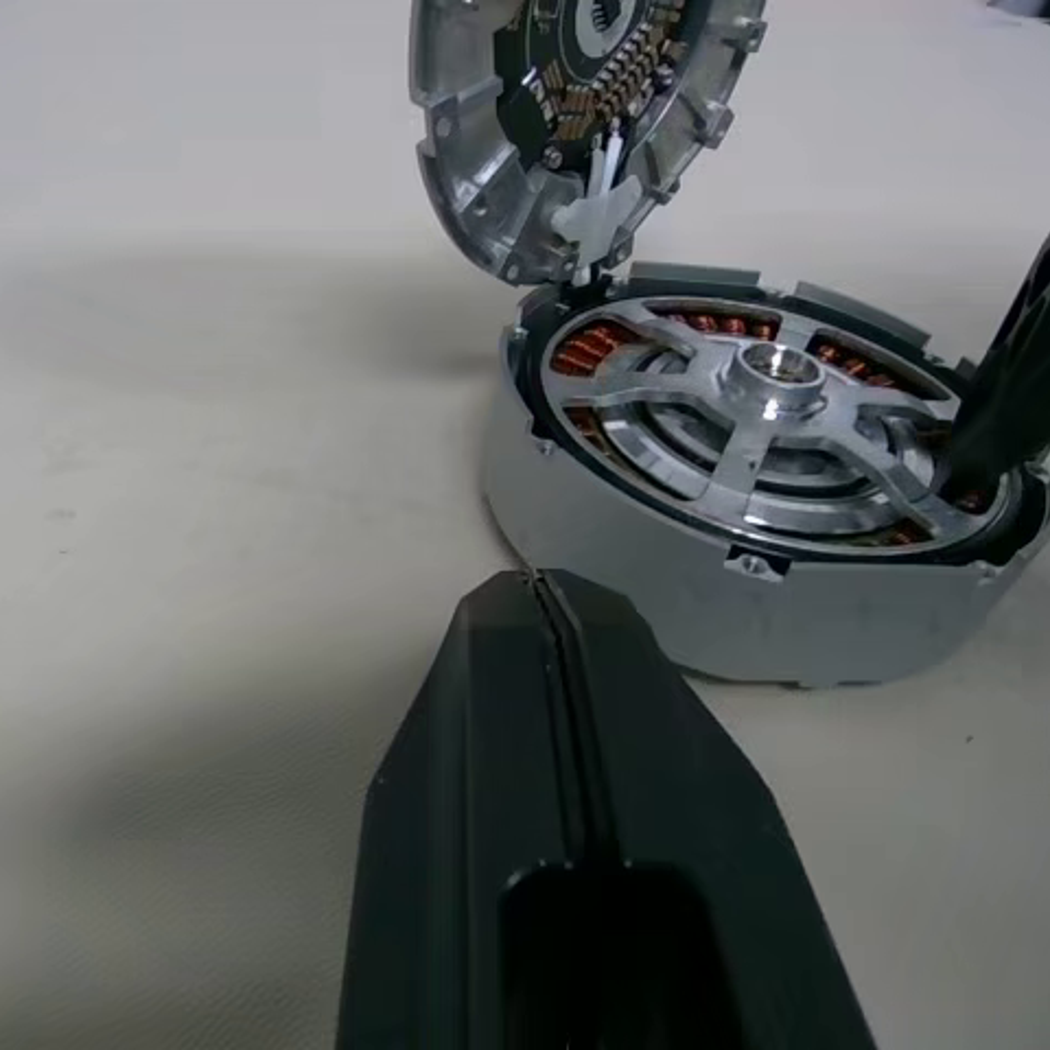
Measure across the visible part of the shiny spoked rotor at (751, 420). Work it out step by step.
True size ≈ 8.1 cm
Opposite edges: (541, 359), (1018, 499)
Size in the image = √((1018 - 541)² + (499 - 359)²) = 497 px
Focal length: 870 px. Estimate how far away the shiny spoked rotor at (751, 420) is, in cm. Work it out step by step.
Depth = focal length · true size / size in the image = 870 · 8.1 / 497 = 14.2 cm
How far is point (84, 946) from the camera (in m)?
0.094
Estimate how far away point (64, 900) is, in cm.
9.7
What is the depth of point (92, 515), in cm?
14.6
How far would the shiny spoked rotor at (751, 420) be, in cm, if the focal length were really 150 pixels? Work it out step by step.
Depth = focal length · true size / size in the image = 150 · 8.1 / 497 = 2.4 cm
